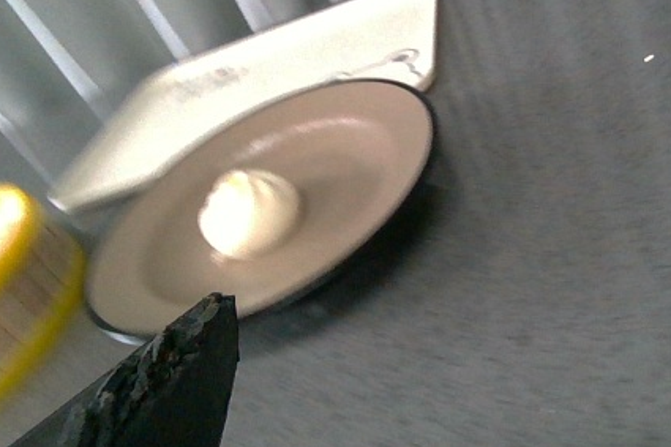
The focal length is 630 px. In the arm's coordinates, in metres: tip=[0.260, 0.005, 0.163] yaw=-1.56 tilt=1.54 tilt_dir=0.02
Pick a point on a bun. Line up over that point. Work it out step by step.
Bun: at (247, 210)
Where the gripper would land: below the image
Offset right in the image ≈ -0.145 m
Offset up in the image ≈ 0.209 m
Image right, in the arm's axes = (cos(yaw), sin(yaw)) = (cos(-1.56), sin(-1.56)) = (0.011, -1.000)
Image up, in the arm's axes = (-sin(yaw), cos(yaw)) = (1.000, 0.011)
Move = offset right * image right + offset up * image up = -0.145 * (0.011, -1.000) + 0.209 * (1.000, 0.011) = (0.207, 0.147) m
New position = tip + move = (0.260, 0.005) + (0.207, 0.147) = (0.467, 0.152) m
Length of the move = sqrt(0.207^2 + 0.147^2) = 0.254 m
Lined up before the move (within 0.02 m)? 0.254 >= 0.02, so no
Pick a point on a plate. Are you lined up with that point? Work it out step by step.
Plate: at (344, 165)
Where the gripper would land: below the image
Offset right in the image ≈ -0.104 m
Offset up in the image ≈ 0.272 m
Image right, in the arm's axes = (cos(yaw), sin(yaw)) = (cos(-1.56), sin(-1.56)) = (0.011, -1.000)
Image up, in the arm's axes = (-sin(yaw), cos(yaw)) = (1.000, 0.011)
Move = offset right * image right + offset up * image up = -0.104 * (0.011, -1.000) + 0.272 * (1.000, 0.011) = (0.271, 0.107) m
New position = tip + move = (0.260, 0.005) + (0.271, 0.107) = (0.531, 0.112) m
Length of the move = sqrt(0.271^2 + 0.107^2) = 0.291 m
Lined up (within 0.02 m)? 0.291 >= 0.02, so no
